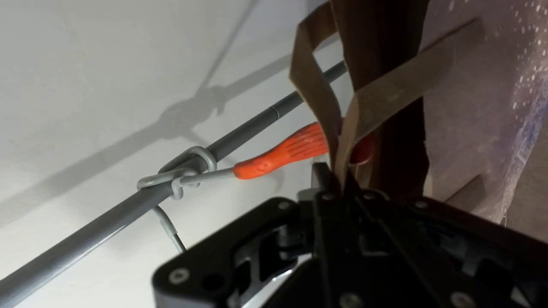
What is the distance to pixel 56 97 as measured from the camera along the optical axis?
404mm

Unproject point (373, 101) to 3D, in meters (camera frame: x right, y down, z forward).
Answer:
(0.041, -0.023, 0.134)

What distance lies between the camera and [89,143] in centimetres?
45.2

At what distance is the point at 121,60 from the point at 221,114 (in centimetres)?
23.4

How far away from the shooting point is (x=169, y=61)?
1.714 ft

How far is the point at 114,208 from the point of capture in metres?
0.37

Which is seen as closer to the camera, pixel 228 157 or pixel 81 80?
pixel 81 80

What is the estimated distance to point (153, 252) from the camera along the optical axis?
1.990 feet

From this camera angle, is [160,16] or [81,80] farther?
[160,16]

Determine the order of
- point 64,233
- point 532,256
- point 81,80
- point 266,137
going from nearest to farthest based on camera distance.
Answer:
point 532,256 → point 81,80 → point 64,233 → point 266,137

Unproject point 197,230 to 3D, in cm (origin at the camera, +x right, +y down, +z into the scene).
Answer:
(-17.3, 16.8, 69.2)

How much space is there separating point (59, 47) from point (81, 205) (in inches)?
8.84

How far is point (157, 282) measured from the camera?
8.1cm

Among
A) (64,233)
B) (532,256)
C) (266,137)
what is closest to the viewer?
(532,256)

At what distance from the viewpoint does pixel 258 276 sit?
0.11 meters

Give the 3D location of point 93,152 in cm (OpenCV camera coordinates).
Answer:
(-26.8, -0.3, 46.1)

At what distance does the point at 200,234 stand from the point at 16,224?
34.9cm

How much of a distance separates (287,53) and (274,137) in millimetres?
217

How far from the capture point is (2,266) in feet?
1.34

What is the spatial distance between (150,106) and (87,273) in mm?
289

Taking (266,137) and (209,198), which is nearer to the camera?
(209,198)

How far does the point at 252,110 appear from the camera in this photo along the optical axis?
737mm

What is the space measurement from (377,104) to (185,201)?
565 mm
